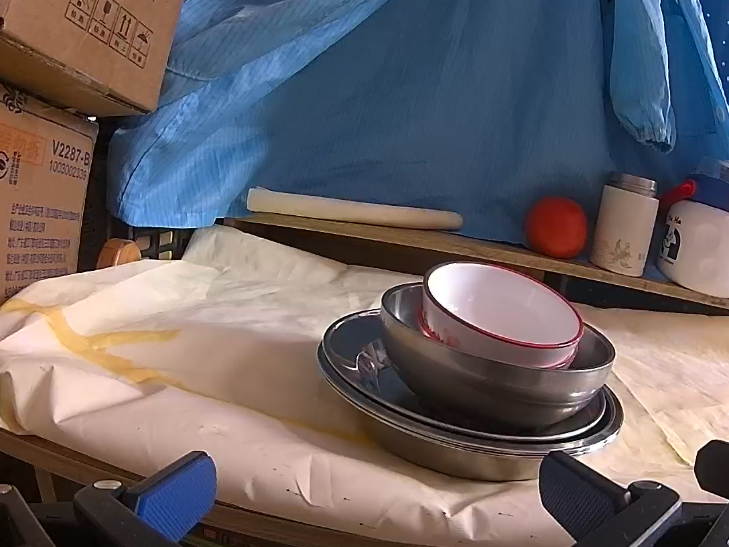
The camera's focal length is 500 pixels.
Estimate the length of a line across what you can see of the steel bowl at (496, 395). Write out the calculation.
Physical span ~ 10.8 cm
Opposite edges: (382, 338), (597, 391)
Span in the image = sqrt((597 - 382)**2 + (391 - 338)**2) = 221 px
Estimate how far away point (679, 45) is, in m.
0.463
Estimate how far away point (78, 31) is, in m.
0.203
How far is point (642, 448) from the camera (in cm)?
26.5
